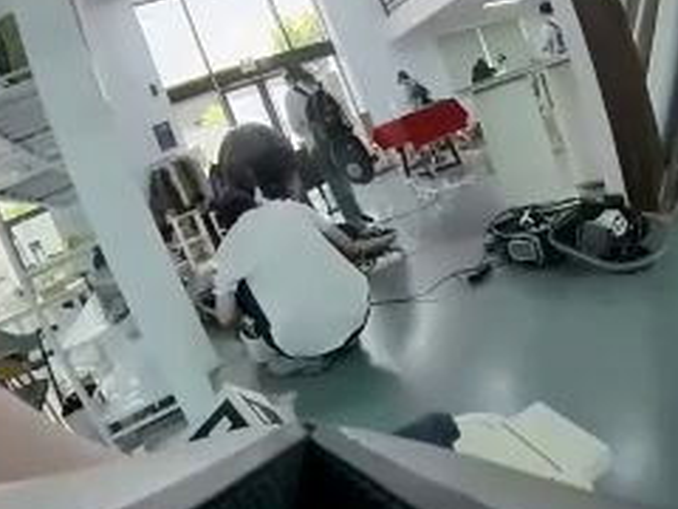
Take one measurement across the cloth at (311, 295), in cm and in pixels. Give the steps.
Real span ≈ 54.5 cm
Edge pixels: (238, 222), (351, 336)
Span in the image = √((351 − 238)² + (336 − 222)²) = 161 px
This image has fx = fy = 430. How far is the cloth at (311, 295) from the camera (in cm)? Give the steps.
Depth = focal length × real span / span in the image = 430 × 54.5 / 161 = 145.6 cm
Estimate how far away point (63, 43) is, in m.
1.618
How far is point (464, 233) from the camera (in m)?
2.347
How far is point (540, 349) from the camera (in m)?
1.117
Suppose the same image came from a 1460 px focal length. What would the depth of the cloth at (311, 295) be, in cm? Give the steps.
Depth = focal length × real span / span in the image = 1460 × 54.5 / 161 = 494.2 cm
